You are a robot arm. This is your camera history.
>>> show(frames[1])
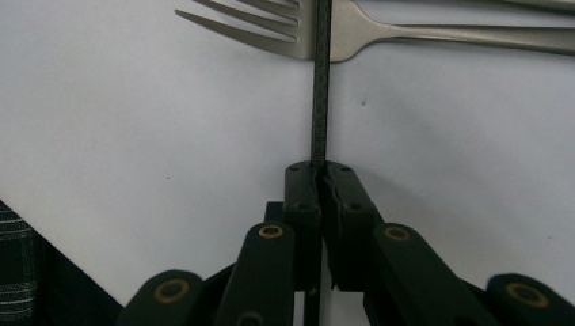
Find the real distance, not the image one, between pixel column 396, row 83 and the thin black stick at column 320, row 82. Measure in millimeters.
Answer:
~27 millimetres
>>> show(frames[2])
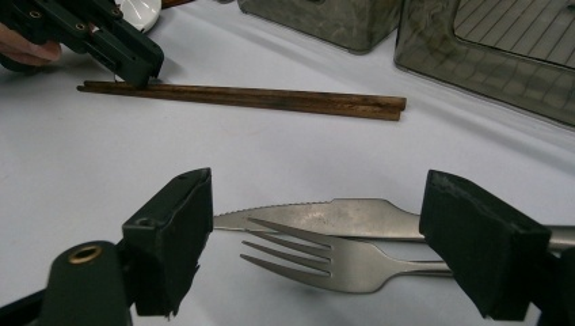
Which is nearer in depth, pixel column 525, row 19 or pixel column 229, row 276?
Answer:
pixel column 229, row 276
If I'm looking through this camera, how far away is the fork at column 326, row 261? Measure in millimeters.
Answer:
~129 millimetres
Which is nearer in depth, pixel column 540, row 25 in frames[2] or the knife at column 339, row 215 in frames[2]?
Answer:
the knife at column 339, row 215 in frames[2]
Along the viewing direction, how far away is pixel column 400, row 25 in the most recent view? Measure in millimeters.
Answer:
~184 millimetres
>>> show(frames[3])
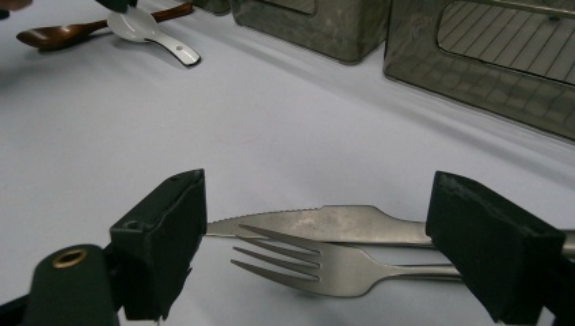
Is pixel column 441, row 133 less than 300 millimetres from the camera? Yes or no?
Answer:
yes
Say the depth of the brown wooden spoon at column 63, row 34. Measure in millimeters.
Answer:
~309 millimetres
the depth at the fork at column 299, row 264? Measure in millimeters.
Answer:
~134 millimetres
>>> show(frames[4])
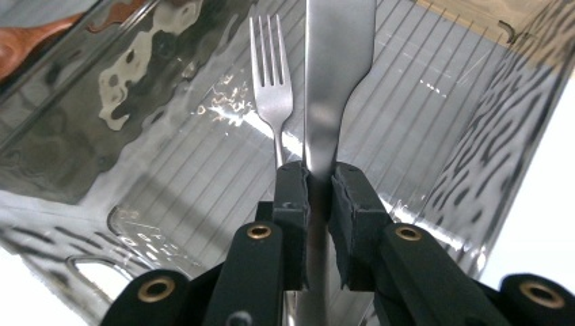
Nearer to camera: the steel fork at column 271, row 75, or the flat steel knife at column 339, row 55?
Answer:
the flat steel knife
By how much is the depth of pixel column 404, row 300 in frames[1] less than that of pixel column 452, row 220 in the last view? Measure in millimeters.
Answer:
74 millimetres
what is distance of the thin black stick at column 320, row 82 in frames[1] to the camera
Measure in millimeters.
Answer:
~102 millimetres
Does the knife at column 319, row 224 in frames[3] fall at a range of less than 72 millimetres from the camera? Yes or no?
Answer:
no
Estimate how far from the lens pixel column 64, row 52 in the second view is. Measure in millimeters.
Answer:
~290 millimetres
